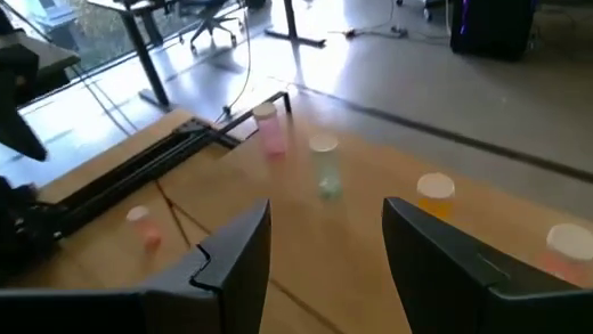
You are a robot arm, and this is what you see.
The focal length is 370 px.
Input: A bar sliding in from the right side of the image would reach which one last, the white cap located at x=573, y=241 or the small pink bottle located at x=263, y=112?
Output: the small pink bottle
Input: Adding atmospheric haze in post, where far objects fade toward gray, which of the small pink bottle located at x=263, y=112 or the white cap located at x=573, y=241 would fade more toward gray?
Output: the small pink bottle
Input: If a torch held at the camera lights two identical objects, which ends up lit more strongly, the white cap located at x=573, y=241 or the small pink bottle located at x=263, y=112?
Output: the white cap
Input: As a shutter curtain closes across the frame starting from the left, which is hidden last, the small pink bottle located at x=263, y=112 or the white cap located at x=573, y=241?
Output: the white cap
